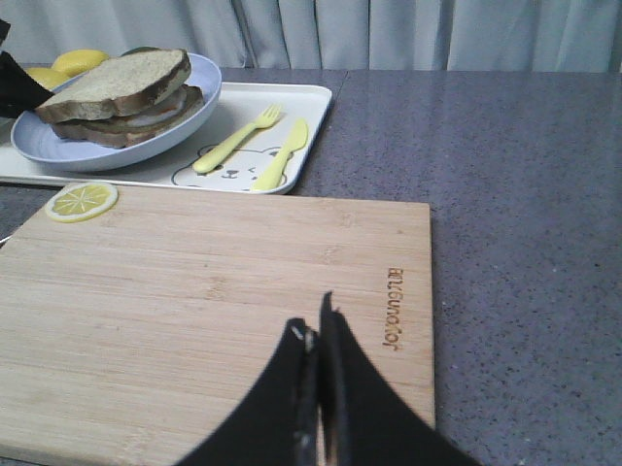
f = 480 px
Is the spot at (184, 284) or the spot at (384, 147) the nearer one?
the spot at (184, 284)
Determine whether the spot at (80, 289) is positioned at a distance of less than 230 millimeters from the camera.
no
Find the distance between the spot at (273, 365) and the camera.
89 millimeters
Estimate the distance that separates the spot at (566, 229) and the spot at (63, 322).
372 millimeters
